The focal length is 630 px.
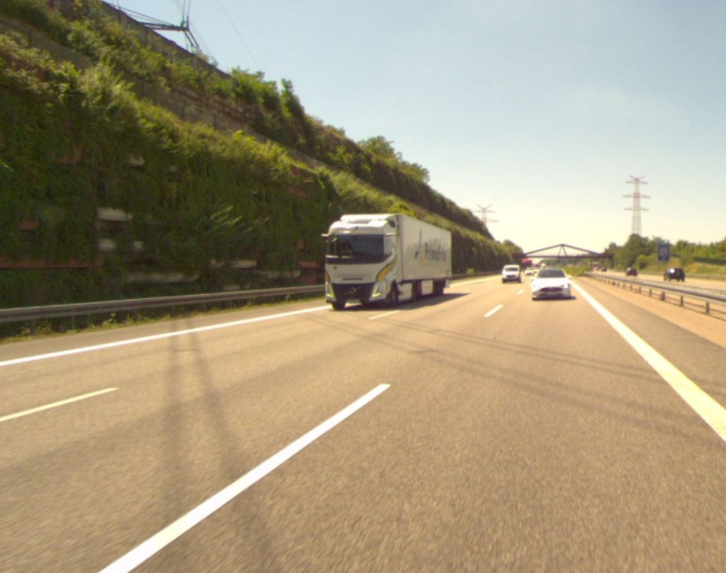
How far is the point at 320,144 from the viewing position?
6503 centimetres

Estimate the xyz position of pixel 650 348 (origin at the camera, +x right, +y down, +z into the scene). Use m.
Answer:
(5.45, 1.20, 10.99)

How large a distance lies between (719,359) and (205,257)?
26.8 m

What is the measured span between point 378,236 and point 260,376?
610 inches

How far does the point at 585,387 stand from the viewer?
8.10 metres

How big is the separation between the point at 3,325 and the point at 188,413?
11645 mm

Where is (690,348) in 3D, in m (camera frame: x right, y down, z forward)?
(6.12, 1.20, 10.69)

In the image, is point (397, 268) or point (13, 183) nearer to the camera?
point (13, 183)

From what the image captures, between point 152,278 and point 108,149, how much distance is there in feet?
17.1

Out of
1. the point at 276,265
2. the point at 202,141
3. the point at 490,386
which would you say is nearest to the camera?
the point at 490,386

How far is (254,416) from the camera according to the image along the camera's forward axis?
26.6 ft

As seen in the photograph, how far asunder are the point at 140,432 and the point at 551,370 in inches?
215

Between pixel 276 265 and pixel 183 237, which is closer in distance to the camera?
pixel 183 237

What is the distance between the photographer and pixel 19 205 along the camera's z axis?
2382cm

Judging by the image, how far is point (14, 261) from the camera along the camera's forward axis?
23.4m

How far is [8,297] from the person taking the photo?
22.6m

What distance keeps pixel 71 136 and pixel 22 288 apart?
603 cm

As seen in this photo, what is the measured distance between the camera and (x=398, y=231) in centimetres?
2777

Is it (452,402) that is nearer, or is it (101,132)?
(452,402)

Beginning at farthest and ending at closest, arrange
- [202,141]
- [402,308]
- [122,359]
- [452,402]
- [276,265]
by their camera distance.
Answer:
[276,265] → [202,141] → [402,308] → [122,359] → [452,402]

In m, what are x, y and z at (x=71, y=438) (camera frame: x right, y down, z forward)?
(-2.78, 1.57, 7.78)

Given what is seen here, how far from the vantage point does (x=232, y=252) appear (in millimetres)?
35556

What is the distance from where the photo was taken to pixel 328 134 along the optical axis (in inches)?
2770
